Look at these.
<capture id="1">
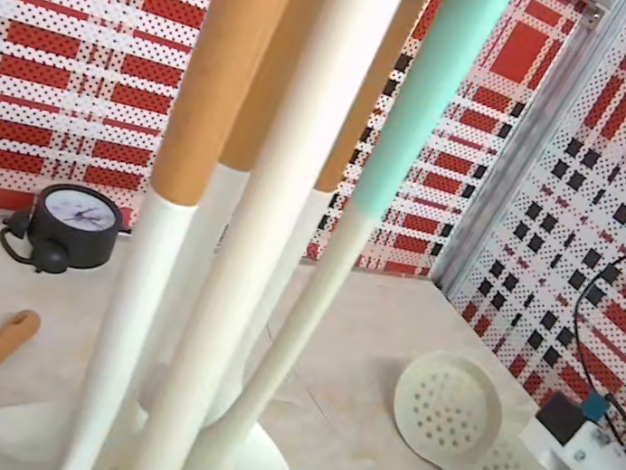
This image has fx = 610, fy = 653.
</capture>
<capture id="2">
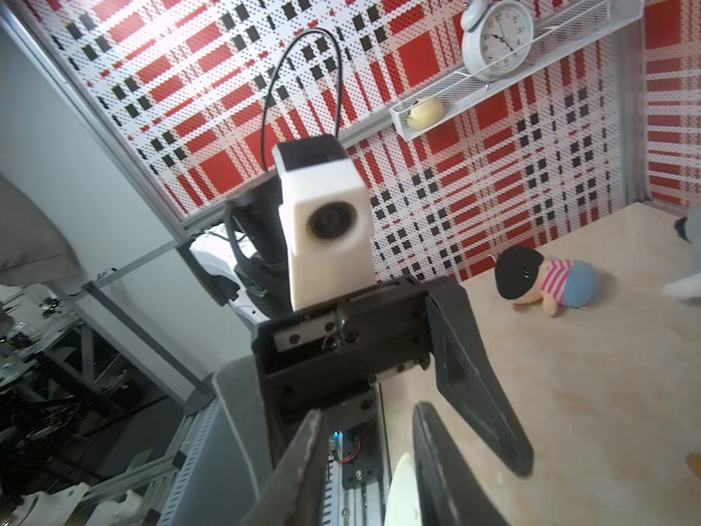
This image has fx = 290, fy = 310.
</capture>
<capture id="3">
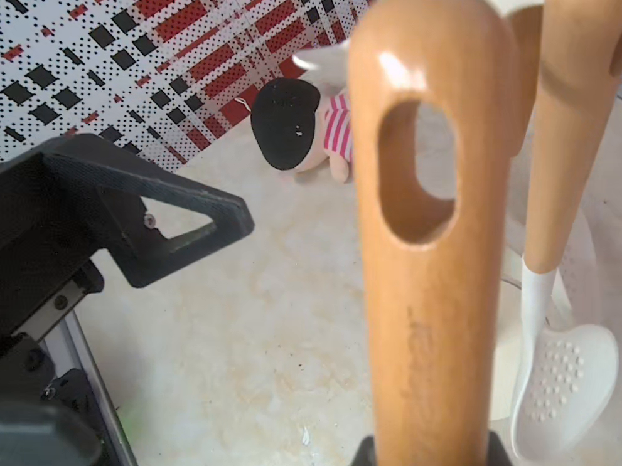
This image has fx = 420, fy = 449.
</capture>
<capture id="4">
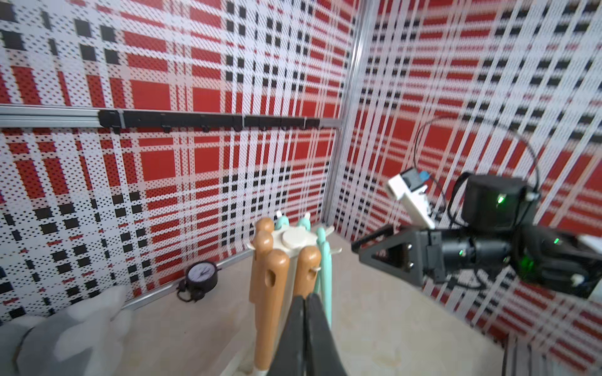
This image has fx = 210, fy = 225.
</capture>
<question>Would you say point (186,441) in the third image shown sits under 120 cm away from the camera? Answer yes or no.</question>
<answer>Yes.</answer>
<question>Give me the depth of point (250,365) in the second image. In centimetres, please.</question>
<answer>Its depth is about 13.9 cm.</answer>
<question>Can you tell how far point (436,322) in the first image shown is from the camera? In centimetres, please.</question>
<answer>Its depth is about 86.3 cm.</answer>
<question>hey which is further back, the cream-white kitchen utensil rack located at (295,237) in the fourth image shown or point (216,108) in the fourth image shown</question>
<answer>Point (216,108) in the fourth image shown, it's more distant.</answer>
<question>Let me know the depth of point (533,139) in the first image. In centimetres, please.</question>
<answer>Close to 92.1 cm.</answer>
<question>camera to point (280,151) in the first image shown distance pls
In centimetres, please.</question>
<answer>I'd say 17.2 cm.</answer>
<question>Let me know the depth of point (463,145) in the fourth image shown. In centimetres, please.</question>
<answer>It's roughly 64.2 cm from the lens.</answer>
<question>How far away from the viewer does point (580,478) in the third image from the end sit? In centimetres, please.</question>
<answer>Around 35.6 cm.</answer>
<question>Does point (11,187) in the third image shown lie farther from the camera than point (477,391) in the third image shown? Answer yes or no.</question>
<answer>Yes.</answer>
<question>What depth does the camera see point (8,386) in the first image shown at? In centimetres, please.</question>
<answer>About 45.2 cm from the camera.</answer>
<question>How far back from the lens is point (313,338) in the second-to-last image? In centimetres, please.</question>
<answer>Close to 50.9 cm.</answer>
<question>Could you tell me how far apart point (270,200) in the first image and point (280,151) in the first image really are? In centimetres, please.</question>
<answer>About 1.4 cm.</answer>
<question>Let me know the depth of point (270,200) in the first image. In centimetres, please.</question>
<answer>The depth is 17.8 cm.</answer>
